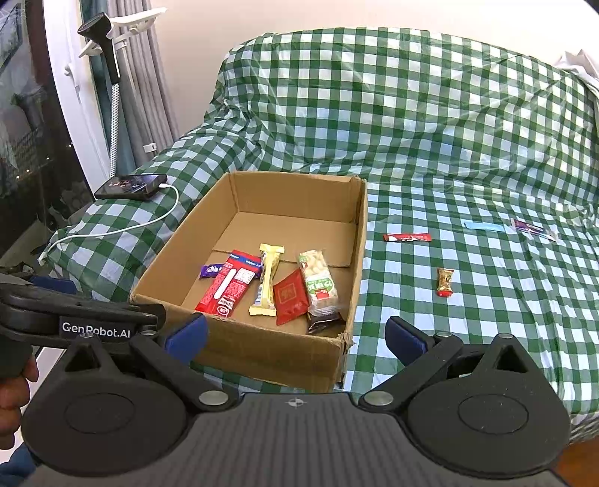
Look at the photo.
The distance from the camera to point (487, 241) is 517 millimeters.
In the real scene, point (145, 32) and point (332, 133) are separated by 877 millimeters, point to point.
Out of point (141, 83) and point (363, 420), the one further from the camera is point (141, 83).
